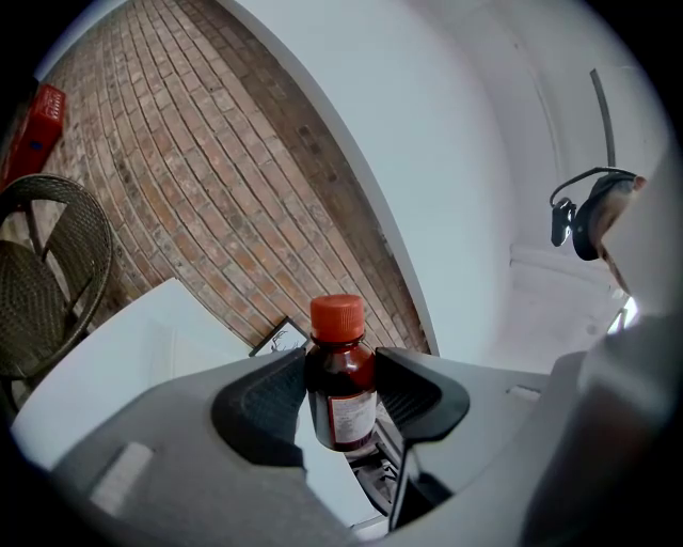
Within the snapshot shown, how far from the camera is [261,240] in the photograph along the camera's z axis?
0.489 metres

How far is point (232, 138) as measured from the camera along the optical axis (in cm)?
36.5

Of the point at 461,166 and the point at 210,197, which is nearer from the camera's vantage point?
the point at 210,197

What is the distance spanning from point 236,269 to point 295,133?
505 mm

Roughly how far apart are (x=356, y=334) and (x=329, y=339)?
17 mm

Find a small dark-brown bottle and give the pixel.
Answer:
(342, 388)

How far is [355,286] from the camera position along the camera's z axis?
0.680 meters

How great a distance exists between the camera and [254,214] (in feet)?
1.511

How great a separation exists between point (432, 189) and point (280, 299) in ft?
2.363

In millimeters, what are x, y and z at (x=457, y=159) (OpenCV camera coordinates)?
(551, -530, 571)

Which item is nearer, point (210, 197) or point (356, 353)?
point (356, 353)

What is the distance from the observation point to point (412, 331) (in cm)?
93.9

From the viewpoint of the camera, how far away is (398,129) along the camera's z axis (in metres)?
0.427

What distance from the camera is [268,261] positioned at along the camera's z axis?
0.513m

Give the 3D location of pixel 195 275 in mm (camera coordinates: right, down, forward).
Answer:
(-472, 11, 421)

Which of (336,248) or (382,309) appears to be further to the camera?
(382,309)

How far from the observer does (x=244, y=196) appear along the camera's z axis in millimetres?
434

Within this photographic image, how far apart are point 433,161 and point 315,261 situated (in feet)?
2.018
